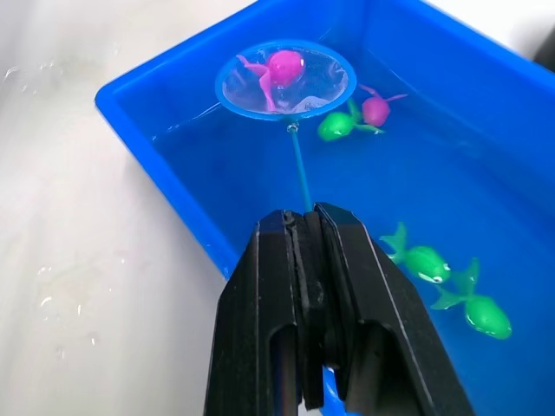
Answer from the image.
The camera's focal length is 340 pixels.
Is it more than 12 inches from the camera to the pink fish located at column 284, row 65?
no
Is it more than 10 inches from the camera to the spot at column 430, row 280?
no
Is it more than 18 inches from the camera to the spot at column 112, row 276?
no
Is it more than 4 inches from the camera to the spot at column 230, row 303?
no
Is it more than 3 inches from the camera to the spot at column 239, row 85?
yes
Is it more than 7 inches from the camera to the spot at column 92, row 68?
yes
